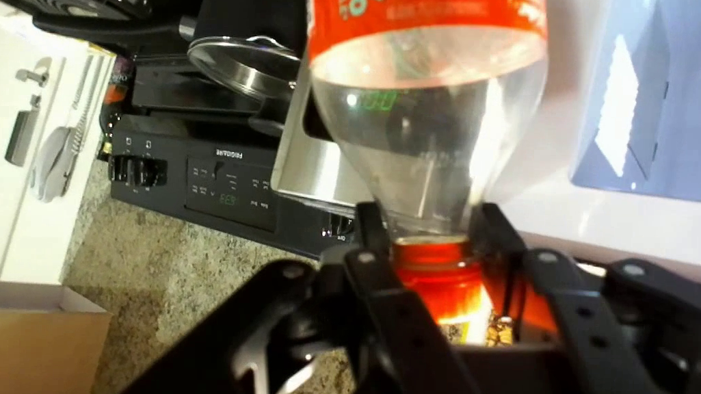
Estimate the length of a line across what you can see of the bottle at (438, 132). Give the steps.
Physical size ~ 6.0 cm
Opposite edges: (329, 132), (522, 132)
Apparent size = 522 - 329 = 193 px
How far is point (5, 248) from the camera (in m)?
1.55
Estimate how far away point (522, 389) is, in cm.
8.7
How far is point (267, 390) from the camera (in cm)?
10.9
